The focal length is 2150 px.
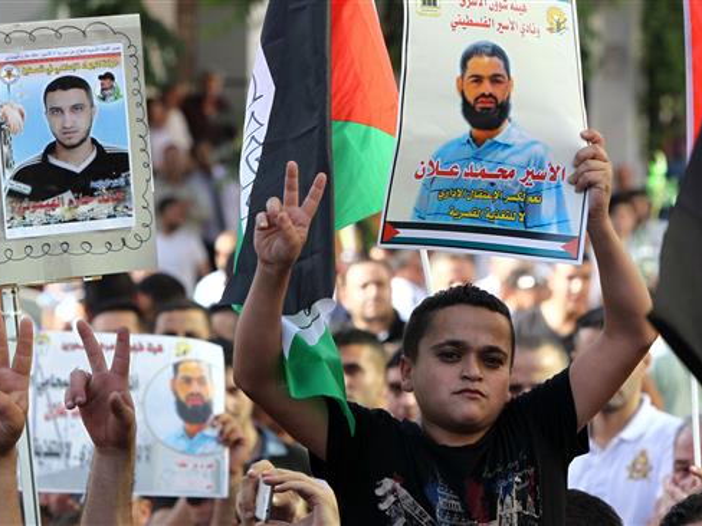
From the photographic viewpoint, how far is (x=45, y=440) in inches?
331

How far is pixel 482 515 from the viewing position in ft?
17.4

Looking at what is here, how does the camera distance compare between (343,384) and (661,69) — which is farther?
(661,69)

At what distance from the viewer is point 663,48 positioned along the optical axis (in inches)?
1141

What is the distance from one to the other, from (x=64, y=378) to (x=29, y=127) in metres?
2.36

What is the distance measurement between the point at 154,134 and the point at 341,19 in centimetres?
1056

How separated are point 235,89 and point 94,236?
55.0 ft

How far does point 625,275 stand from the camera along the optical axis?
558 cm

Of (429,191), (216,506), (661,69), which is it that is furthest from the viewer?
(661,69)

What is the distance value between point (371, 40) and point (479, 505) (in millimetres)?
2037

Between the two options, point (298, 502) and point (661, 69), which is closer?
point (298, 502)

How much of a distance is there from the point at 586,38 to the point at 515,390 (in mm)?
10484

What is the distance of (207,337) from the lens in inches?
376

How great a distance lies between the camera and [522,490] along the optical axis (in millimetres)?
5383

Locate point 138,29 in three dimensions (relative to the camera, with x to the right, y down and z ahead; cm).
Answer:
(-61, -68, 621)

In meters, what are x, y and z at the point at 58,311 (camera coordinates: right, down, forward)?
(-1.61, 0.26, 11.81)

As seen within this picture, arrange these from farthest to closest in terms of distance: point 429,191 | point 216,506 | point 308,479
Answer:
point 216,506, point 429,191, point 308,479

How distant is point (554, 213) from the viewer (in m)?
5.97

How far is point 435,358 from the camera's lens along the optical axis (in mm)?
5545

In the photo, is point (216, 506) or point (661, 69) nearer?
point (216, 506)

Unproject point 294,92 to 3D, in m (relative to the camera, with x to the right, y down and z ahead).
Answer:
(-0.16, -0.48, 6.02)

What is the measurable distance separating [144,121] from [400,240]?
0.82m

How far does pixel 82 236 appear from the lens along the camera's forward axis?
617cm
